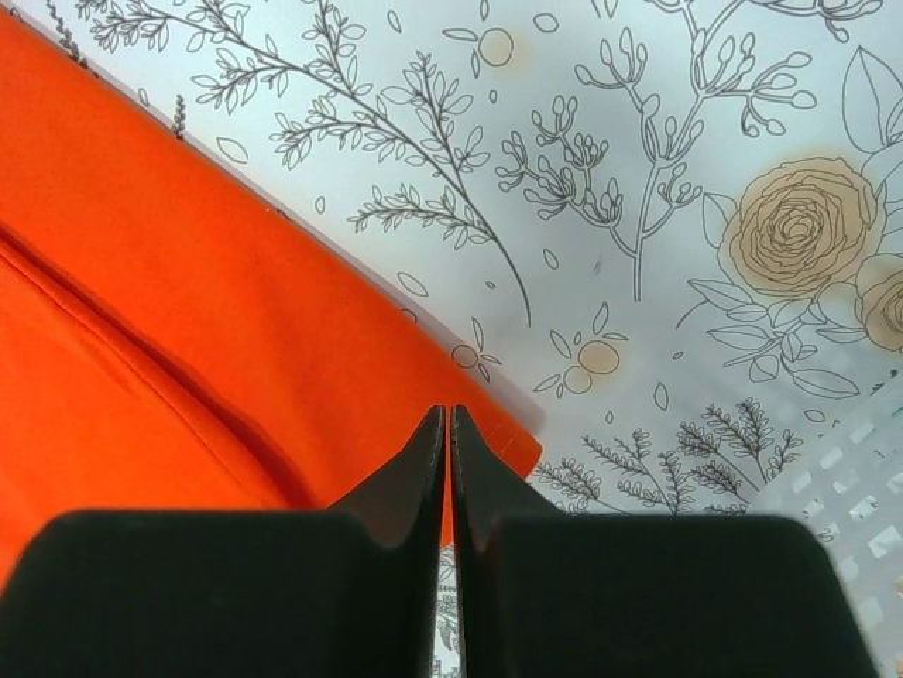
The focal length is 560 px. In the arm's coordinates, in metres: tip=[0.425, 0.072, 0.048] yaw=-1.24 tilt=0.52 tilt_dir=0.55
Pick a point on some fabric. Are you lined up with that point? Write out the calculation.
Fabric: pixel (199, 359)
Going straight down, the gripper lands at: (461, 367)
Gap right in the image ≈ -0.091 m
Gap up in the image ≈ -0.003 m
Image right, in the arm's axes = (cos(yaw), sin(yaw)) = (cos(-1.24), sin(-1.24)) = (0.325, -0.946)
Image up, in the arm's axes = (-sin(yaw), cos(yaw)) = (0.946, 0.325)
Move = gap right × image right + gap up × image up = -0.091 × (0.325, -0.946) + (-0.003) × (0.946, 0.325) = (-0.032, 0.085) m
Target = tip + move = (0.425, 0.072) + (-0.032, 0.085) = (0.393, 0.157) m
Length of the move = √((-0.032)² + 0.085²) = 0.091 m
Lined up (within 0.02 m)? 0.091 ≥ 0.02, so no
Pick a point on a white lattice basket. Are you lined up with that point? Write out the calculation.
White lattice basket: pixel (844, 490)
Going straight down, the gripper lands at: (461, 367)
Gap right in the image ≈ 0.101 m
Gap up in the image ≈ -0.013 m
Image right, in the arm's axes = (cos(yaw), sin(yaw)) = (cos(-1.24), sin(-1.24)) = (0.325, -0.946)
Image up, in the arm's axes = (-sin(yaw), cos(yaw)) = (0.946, 0.325)
Move = gap right × image right + gap up × image up = 0.101 × (0.325, -0.946) + (-0.013) × (0.946, 0.325) = (0.021, -0.100) m
Target = tip + move = (0.425, 0.072) + (0.021, -0.100) = (0.446, -0.028) m
Length of the move = √(0.021² + (-0.100)²) = 0.102 m
Lined up (within 0.02 m)? 0.102 ≥ 0.02, so no
